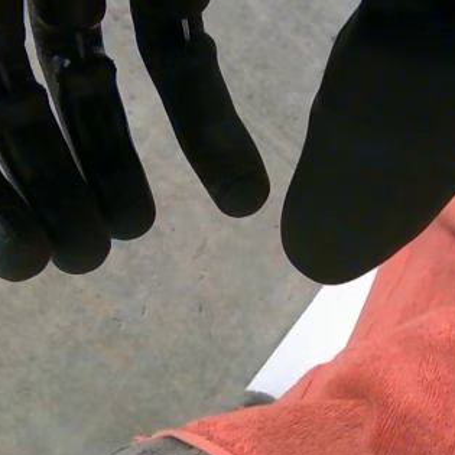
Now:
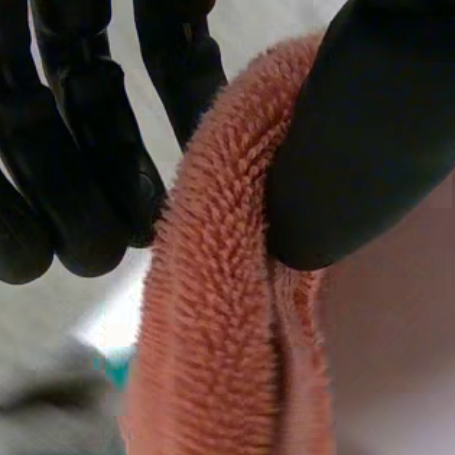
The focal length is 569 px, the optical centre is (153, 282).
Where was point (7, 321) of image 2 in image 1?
[150, 369]
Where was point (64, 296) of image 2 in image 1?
[200, 339]
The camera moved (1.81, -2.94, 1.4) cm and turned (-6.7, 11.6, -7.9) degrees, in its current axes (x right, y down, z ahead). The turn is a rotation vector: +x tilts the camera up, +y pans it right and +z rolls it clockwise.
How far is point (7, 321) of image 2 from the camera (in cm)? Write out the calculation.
Same point in image 1: (150, 369)
Lens distortion: small
With the camera's turn undone = (150, 369) rotated by (6.7, -11.6, 7.9) degrees = (26, 294)
Shift in y = 294 − 321 = -27 px
Pixels from centre = 294 − 282 = 12 px
Depth = (focal length × move down − pixels from centre × move ahead) / shift = (569 × (-2.94) − 12 × 1.4) / (-27) = (-1672.86 − 16.8) / (-27) = -1689.66 / (-27) = 62.6 cm
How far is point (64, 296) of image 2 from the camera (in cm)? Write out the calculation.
Same point in image 1: (200, 339)
Lens distortion: small
With the camera's turn undone = (200, 339) rotated by (6.7, -11.6, 7.9) degrees = (81, 270)
Shift in y = 270 − 296 = -26 px
Pixels from centre = 270 − 282 = -12 px
Depth = (focal length × move down − pixels from centre × move ahead) / shift = (569 × (-2.94) − (-12) × 1.4) / (-26) = (-1672.86 − (-16.8)) / (-26) = -1656.06 / (-26) = 63.7 cm
